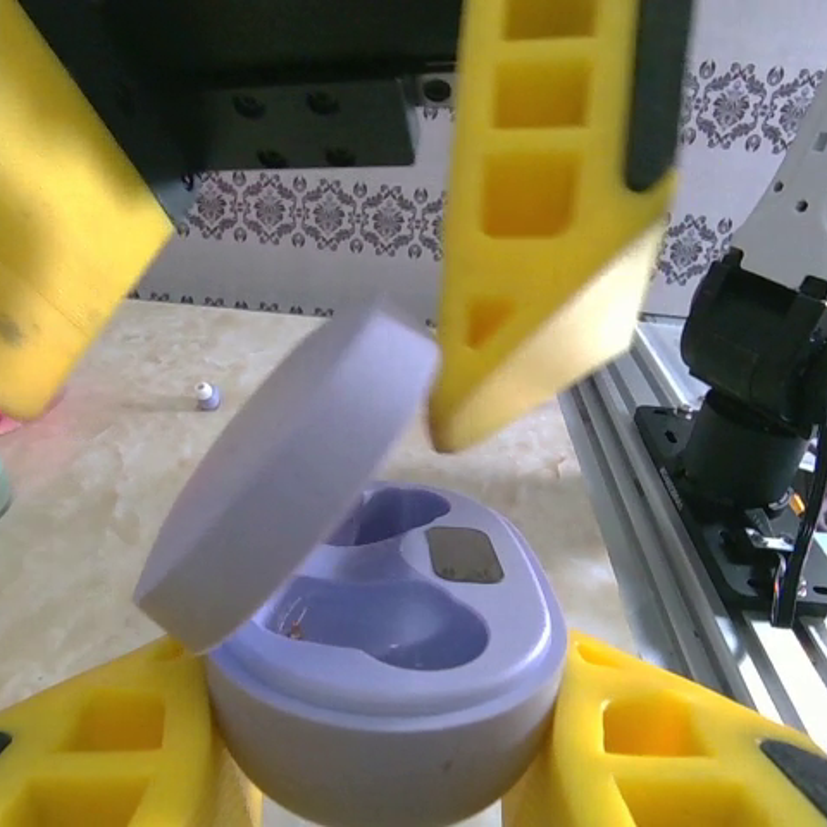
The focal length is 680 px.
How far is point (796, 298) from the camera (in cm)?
33.0
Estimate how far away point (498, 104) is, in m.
0.08
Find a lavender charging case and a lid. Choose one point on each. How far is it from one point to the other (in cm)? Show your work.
Lavender charging case: pixel (374, 624), depth ≈ 7.4 cm
Lid: pixel (286, 469), depth ≈ 5.6 cm
Gap across the image ≈ 2.0 cm
Depth gap = 7.4 − 5.6 = 1.8 cm
Total distance = √(gap across the image² + depth gap²) = √(2.0² + 1.8²) = 2.7 cm
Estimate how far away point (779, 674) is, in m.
0.31
